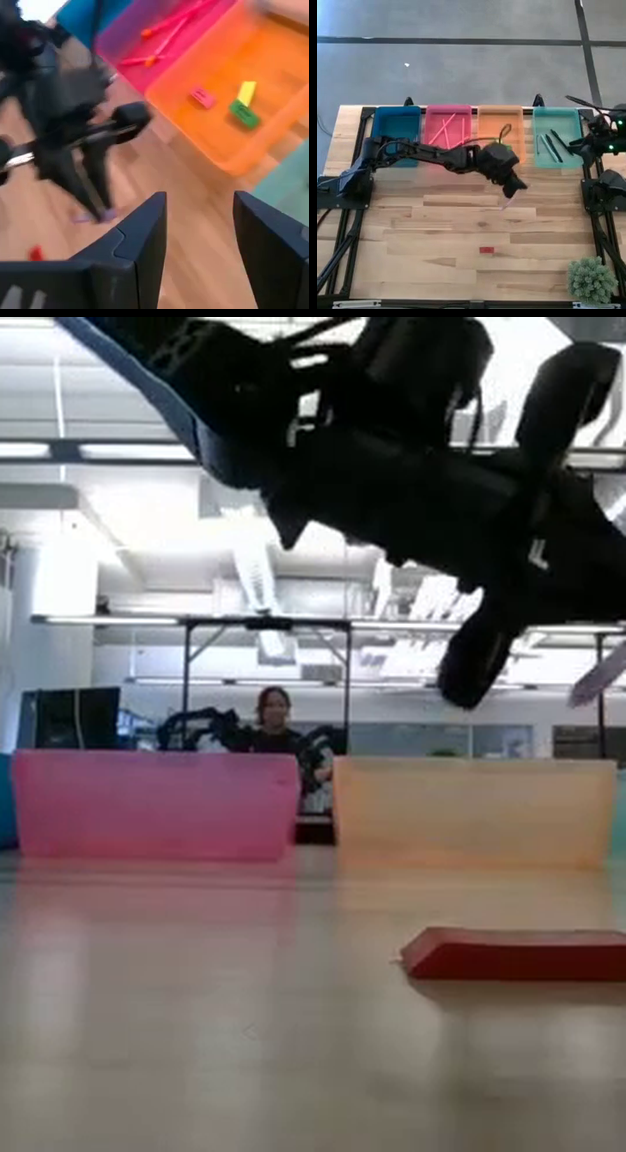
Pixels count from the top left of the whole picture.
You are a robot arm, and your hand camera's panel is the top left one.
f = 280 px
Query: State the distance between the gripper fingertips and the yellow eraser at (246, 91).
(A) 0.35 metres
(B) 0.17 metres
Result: A
